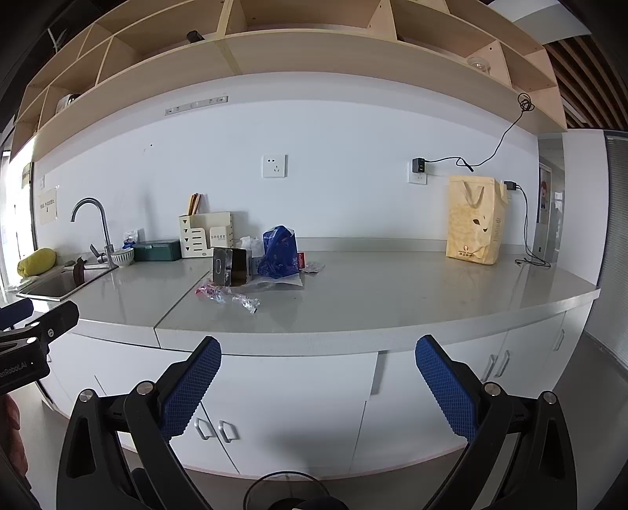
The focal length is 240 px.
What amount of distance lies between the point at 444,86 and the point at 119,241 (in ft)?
5.424

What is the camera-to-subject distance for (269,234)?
2.005 ft

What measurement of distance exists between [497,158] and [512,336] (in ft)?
3.136

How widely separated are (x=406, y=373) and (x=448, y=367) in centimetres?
47.1

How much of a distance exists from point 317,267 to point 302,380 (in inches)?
14.86

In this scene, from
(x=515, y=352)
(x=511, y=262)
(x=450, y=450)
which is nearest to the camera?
(x=515, y=352)

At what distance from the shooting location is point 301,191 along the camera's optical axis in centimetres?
89.8

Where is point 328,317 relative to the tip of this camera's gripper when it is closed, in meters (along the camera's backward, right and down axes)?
(-0.324, 0.020, 0.052)

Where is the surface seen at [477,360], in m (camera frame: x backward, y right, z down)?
(-0.504, 0.422, 0.237)

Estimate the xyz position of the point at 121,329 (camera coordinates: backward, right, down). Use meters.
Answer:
(-0.373, -0.412, 0.123)

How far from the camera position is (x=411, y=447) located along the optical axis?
642mm

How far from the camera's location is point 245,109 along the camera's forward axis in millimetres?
771

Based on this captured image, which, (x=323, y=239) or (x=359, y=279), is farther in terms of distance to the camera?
(x=323, y=239)

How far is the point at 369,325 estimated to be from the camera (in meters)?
0.425

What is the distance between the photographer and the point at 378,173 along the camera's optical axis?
0.897 m

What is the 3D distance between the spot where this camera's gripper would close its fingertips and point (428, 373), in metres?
0.061

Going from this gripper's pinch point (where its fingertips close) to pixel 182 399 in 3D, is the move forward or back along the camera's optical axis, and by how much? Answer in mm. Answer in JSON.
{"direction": "back", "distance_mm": 57}

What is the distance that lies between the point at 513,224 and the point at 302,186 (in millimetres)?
1159

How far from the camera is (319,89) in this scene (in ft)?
2.517

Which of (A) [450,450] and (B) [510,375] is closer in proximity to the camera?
(B) [510,375]

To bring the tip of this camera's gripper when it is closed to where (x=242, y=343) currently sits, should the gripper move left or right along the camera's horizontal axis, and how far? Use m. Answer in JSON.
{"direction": "left", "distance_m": 0.133}

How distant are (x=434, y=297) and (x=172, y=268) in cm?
81.1

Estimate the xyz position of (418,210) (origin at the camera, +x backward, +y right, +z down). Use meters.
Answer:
(-0.956, 0.436, -0.262)

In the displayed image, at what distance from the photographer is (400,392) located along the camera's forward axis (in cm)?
50.9

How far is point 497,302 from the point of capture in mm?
498

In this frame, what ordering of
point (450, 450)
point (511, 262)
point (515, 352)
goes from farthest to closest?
point (511, 262) > point (450, 450) > point (515, 352)

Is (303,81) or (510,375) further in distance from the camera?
(303,81)
